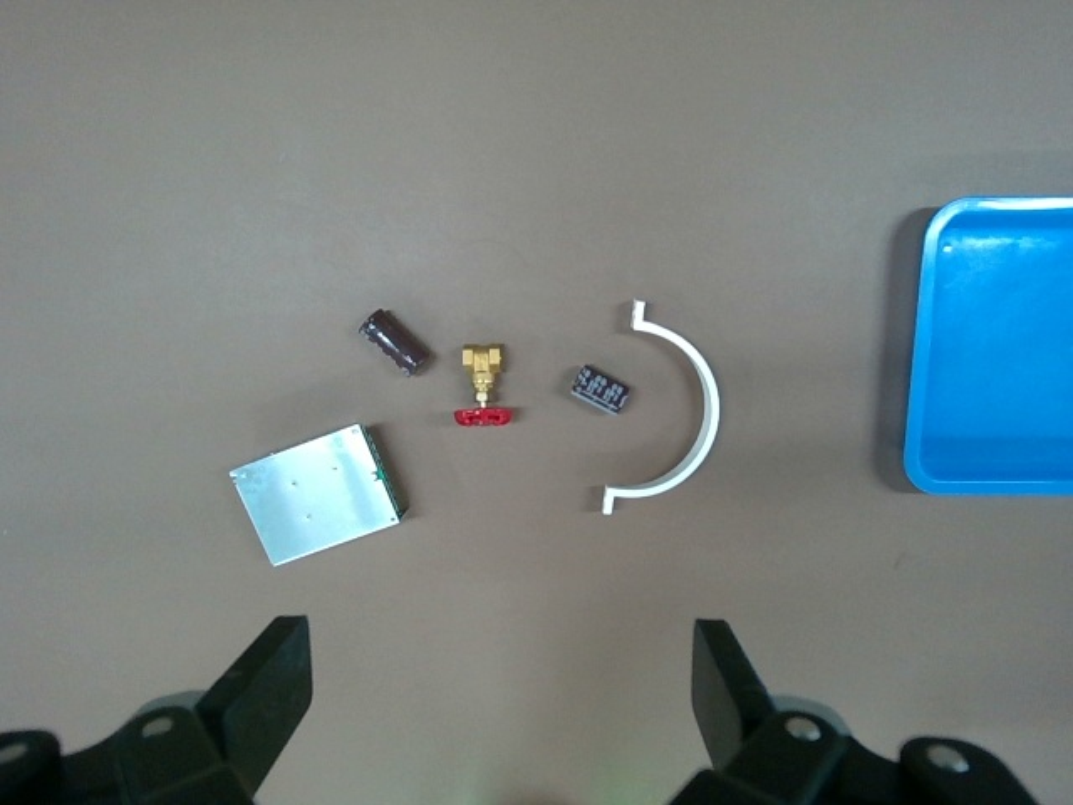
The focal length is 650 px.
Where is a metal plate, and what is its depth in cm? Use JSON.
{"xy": [314, 495], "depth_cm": 59.0}
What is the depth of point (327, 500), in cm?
59.1
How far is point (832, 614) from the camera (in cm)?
64.6
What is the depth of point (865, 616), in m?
0.646
